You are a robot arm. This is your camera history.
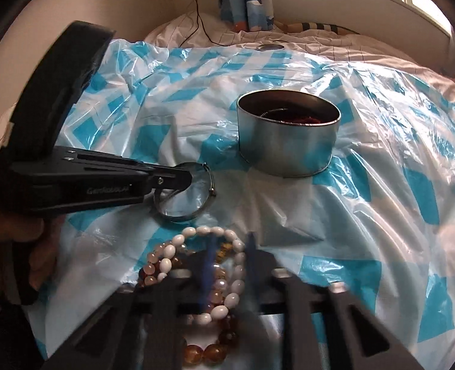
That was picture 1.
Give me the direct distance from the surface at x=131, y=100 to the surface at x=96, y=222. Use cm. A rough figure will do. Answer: Approximately 23 cm.
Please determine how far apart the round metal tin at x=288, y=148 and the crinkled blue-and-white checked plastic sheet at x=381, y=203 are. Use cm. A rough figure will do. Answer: Approximately 9 cm.
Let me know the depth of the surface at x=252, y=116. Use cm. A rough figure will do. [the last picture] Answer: Approximately 14 cm.
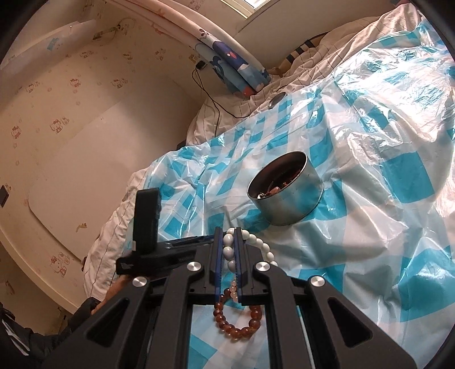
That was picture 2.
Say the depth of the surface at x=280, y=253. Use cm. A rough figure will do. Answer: Approximately 18 cm.
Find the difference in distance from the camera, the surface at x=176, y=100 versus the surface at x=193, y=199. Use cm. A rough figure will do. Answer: Approximately 59 cm.
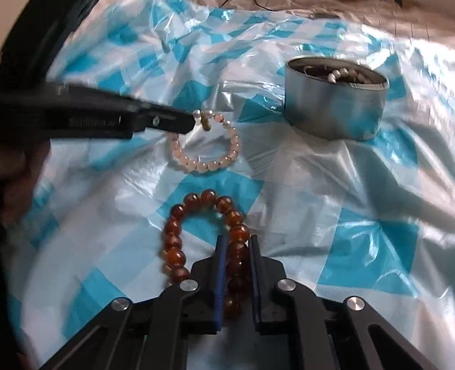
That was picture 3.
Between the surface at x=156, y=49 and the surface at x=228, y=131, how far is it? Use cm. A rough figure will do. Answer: Approximately 36 cm.
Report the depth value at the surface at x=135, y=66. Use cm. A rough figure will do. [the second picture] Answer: Approximately 98 cm.
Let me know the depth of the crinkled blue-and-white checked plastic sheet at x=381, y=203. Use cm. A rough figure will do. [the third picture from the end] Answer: Approximately 11 cm.
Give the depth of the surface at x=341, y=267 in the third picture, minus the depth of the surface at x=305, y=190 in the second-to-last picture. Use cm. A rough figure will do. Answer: -9 cm.
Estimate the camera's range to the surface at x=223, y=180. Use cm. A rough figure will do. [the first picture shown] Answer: Approximately 15 cm.
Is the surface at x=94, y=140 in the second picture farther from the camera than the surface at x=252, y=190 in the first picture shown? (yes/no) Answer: Yes.
